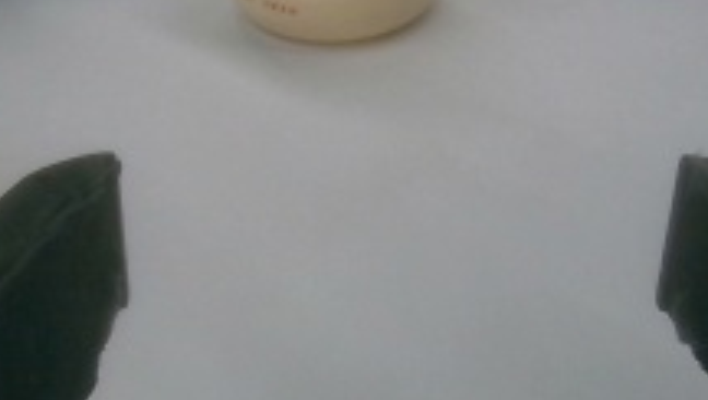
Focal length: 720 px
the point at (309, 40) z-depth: 0.328 meters
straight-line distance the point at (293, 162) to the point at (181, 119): 0.054 meters
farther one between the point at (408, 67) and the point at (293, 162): The point at (408, 67)
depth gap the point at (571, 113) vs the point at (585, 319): 0.078 meters
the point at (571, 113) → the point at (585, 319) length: 0.107 meters
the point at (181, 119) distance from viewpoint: 0.285 meters
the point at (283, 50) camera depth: 0.327 meters
